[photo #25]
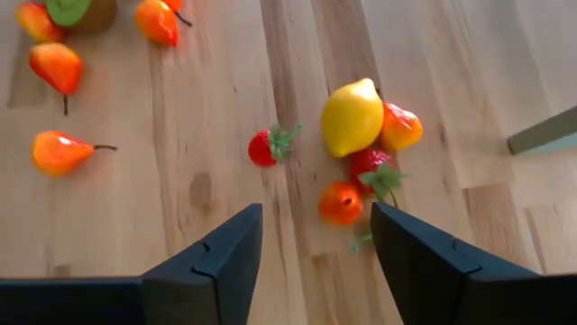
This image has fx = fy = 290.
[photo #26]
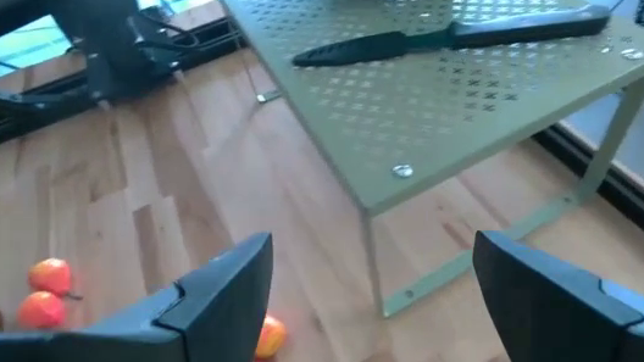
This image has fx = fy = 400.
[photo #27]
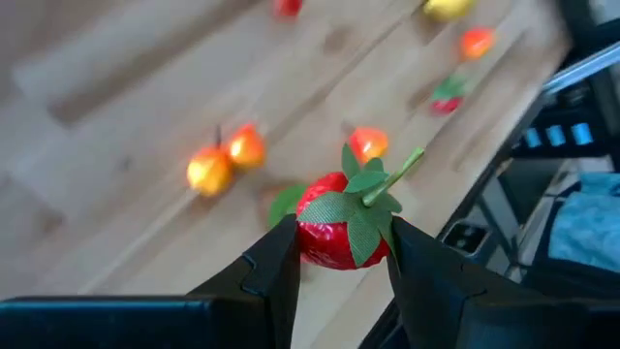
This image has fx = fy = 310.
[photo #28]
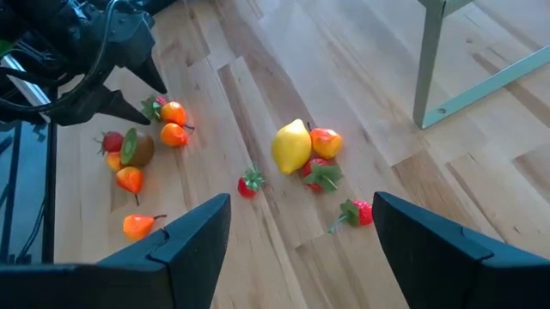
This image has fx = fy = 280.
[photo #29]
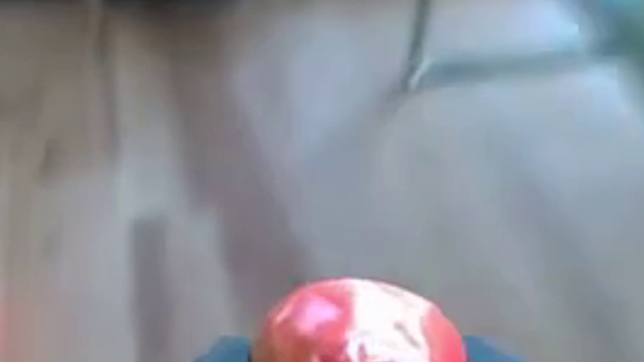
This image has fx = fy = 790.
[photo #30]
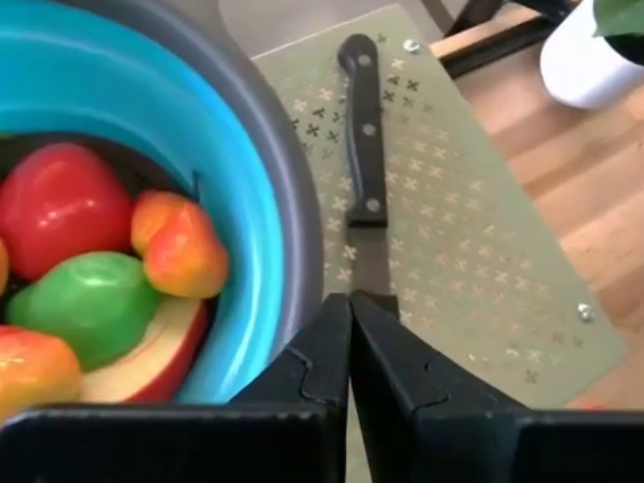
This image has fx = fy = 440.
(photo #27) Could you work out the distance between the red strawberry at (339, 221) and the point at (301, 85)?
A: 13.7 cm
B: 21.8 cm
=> B
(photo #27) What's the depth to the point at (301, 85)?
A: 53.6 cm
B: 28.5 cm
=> B
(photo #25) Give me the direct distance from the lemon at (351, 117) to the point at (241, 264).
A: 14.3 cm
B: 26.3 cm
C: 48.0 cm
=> A
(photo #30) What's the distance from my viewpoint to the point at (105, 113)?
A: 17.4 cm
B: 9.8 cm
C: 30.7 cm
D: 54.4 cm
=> A
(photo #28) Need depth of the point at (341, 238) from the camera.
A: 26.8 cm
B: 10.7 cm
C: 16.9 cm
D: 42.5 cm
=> A
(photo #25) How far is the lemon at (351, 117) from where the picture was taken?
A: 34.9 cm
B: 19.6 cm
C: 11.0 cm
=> B
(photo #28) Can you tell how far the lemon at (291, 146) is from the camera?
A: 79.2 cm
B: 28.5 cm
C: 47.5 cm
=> B
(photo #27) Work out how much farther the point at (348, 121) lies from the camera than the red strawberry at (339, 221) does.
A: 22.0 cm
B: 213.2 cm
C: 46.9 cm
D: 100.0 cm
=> A
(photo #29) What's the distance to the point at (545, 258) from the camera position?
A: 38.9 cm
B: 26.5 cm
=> A
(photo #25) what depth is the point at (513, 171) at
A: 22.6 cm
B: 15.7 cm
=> A
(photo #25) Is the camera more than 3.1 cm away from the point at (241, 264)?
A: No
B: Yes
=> B
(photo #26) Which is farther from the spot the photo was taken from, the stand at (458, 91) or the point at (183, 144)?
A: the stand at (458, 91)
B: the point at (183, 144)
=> B
